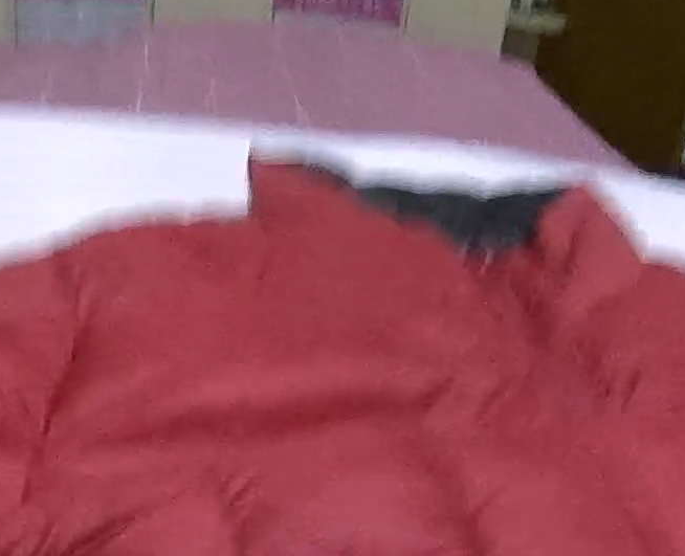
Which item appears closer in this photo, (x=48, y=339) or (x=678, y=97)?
(x=48, y=339)

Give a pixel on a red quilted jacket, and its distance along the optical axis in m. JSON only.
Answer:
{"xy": [307, 392], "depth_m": 0.208}

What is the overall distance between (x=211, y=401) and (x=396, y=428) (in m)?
0.051

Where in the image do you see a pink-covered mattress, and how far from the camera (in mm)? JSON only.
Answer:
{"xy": [202, 70], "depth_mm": 1440}

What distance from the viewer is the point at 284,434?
197mm

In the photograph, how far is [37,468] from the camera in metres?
0.168

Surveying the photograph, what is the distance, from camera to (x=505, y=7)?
2360 millimetres

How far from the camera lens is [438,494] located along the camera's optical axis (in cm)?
18.7

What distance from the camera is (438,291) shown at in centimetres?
26.6

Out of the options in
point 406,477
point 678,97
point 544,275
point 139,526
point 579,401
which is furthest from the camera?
point 678,97

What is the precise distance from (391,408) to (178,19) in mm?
2168

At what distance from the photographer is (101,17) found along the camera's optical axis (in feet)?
6.938

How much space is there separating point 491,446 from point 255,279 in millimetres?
90

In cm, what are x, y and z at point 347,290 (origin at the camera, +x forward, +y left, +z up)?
(25.0, -0.1, -0.4)

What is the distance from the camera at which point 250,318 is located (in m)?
0.226

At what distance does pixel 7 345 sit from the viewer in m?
0.198

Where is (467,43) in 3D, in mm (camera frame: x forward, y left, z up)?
(2398, -419, 755)

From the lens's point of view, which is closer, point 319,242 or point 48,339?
point 48,339

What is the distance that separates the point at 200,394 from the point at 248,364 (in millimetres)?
17
